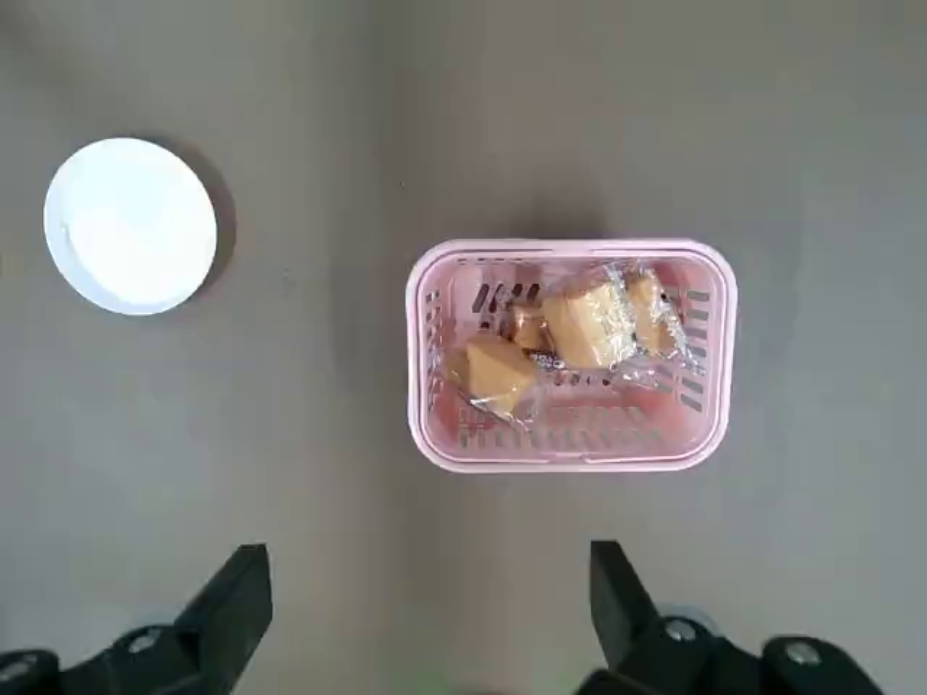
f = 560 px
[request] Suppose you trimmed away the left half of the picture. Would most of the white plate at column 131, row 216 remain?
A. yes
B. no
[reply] B.
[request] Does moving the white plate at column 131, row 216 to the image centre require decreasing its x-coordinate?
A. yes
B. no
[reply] B.
